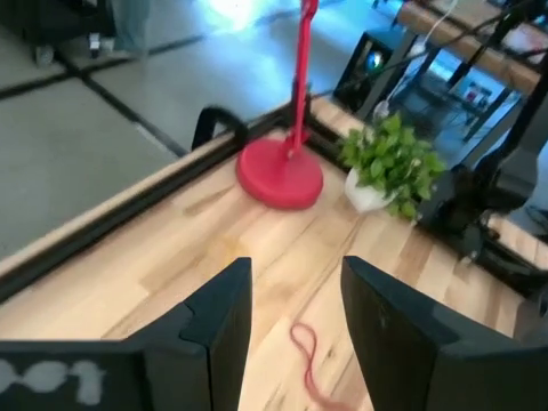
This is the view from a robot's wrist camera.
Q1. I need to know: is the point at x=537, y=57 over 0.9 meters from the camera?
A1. yep

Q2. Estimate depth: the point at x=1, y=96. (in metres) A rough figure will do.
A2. 1.7 meters

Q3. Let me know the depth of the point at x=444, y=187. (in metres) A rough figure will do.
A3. 0.7 meters

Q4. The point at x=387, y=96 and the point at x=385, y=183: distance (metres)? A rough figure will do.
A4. 1.6 meters

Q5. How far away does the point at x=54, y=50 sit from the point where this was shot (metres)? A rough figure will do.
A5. 2.1 meters

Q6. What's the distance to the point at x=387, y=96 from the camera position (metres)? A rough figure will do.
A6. 2.0 meters

